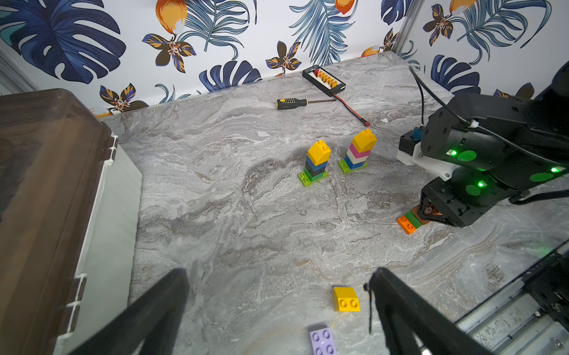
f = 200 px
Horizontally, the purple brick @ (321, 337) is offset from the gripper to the right.
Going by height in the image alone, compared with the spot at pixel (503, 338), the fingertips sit higher.
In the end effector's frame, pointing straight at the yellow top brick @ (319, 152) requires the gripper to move down.
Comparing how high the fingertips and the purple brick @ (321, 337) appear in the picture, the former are higher.
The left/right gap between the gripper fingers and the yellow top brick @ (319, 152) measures 7.7 cm to the right.
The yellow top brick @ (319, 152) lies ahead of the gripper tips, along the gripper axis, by 30.3 cm.
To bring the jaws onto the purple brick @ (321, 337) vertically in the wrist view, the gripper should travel 24.7 cm down.
